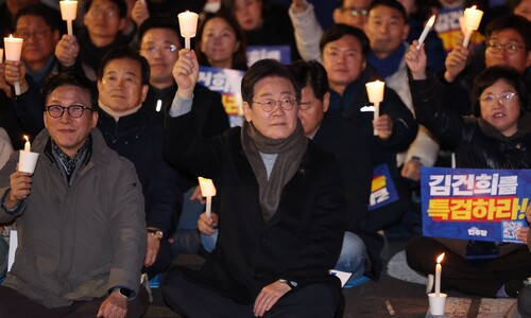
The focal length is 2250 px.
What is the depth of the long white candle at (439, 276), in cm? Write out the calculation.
Edge pixels: (441, 253), (436, 295)
Actual size ≈ 22.1 cm
Apparent size = sqrt((441 - 436)^2 + (295 - 253)^2) = 42 px
Depth = focal length * actual size / apparent size = 2250 * 22.1 / 42 = 1183.9 cm
